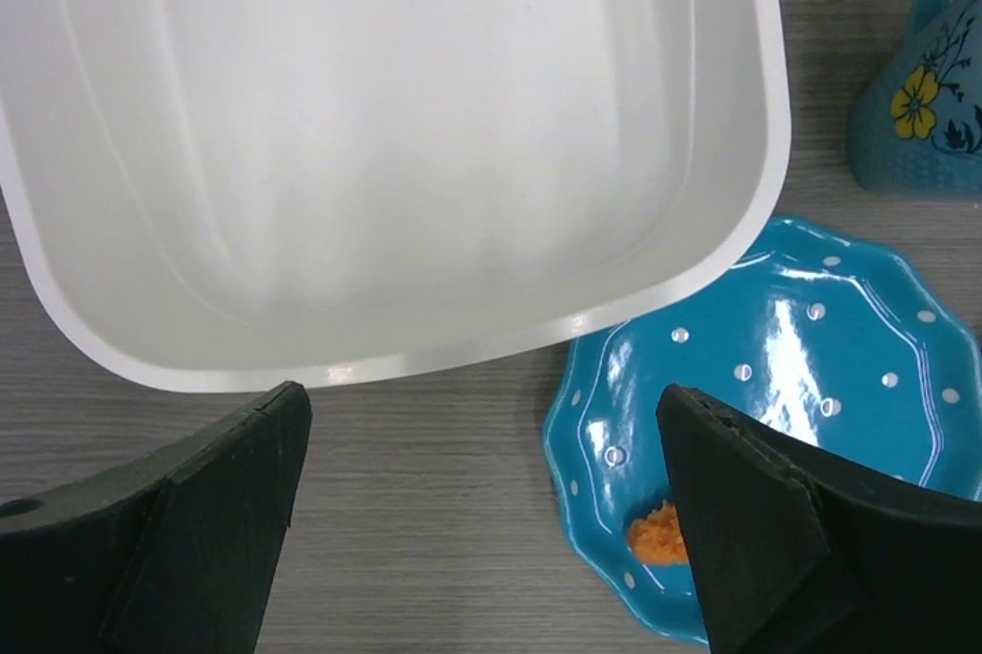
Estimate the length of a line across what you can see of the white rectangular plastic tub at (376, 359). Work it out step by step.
Actual size ≈ 26.8 cm
Edge pixels: (3, 194), (779, 194)
Size in the image = 779 − 3 = 776 px
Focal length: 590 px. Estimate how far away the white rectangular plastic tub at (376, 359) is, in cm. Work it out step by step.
Distance = focal length × actual size / size in the image = 590 × 26.8 / 776 = 20.4 cm
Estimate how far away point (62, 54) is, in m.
0.232
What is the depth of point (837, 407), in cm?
27.4
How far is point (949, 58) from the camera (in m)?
0.191
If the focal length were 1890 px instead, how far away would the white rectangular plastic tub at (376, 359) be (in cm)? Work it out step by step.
Distance = focal length × actual size / size in the image = 1890 × 26.8 / 776 = 65.3 cm
